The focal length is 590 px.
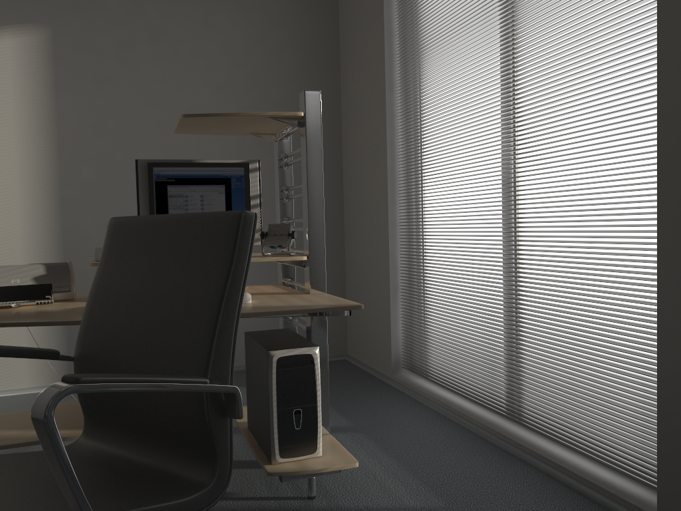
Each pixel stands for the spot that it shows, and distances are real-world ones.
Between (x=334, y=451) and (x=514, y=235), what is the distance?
122cm

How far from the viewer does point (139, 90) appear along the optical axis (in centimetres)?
394

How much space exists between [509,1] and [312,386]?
1881 millimetres

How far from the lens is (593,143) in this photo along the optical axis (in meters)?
2.32

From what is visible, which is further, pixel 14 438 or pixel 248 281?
pixel 248 281

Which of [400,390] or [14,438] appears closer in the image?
[14,438]

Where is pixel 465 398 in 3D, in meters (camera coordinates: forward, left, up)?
(3.21, -0.68, -0.78)

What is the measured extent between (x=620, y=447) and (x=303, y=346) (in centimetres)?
120

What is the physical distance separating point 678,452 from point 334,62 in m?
3.47

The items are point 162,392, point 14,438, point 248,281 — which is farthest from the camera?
point 248,281

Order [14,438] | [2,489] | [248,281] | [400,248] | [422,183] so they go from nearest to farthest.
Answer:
[2,489], [14,438], [422,183], [400,248], [248,281]

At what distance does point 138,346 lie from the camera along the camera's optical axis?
1304mm

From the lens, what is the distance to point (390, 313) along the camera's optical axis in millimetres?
3756

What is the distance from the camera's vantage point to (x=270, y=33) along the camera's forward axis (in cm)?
422

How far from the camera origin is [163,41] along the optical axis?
398cm

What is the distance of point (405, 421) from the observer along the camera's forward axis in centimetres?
303

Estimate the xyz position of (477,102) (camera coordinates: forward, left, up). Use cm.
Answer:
(306, -71, 79)

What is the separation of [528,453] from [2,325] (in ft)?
6.75

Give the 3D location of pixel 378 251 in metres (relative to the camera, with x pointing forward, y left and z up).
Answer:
(3.88, -0.25, 0.02)

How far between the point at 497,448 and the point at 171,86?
306cm

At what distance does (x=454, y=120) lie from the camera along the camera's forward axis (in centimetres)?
310

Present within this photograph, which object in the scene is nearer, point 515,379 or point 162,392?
point 162,392

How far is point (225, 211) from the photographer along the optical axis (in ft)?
4.19
